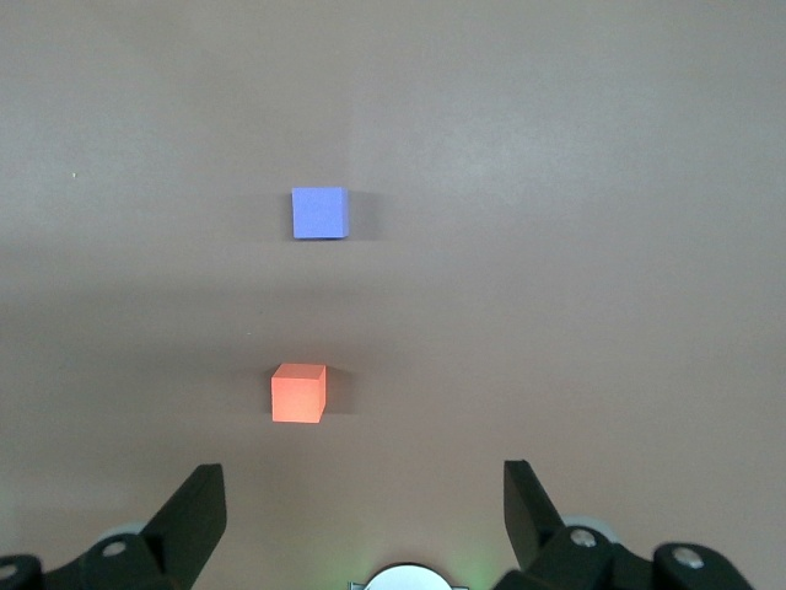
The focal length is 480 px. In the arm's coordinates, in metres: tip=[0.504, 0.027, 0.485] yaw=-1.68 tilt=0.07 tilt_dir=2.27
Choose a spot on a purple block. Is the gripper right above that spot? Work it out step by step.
Purple block: at (319, 212)
Spot straight below the gripper: (401, 281)
Gap right in the image: about -0.096 m
Gap up in the image: about 0.093 m
Image right, in the arm's axes = (cos(yaw), sin(yaw)) = (cos(-1.68), sin(-1.68)) = (-0.109, -0.994)
Image up, in the arm's axes = (-sin(yaw), cos(yaw)) = (0.994, -0.109)
Move = gap right * image right + gap up * image up = -0.096 * (-0.109, -0.994) + 0.093 * (0.994, -0.109) = (0.103, 0.085) m
Goal = tip + move = (0.504, 0.027) + (0.103, 0.085) = (0.607, 0.112) m
Length of the move = sqrt(0.103^2 + 0.085^2) = 0.134 m
Lined up (within 0.02 m)? 0.134 >= 0.02, so no
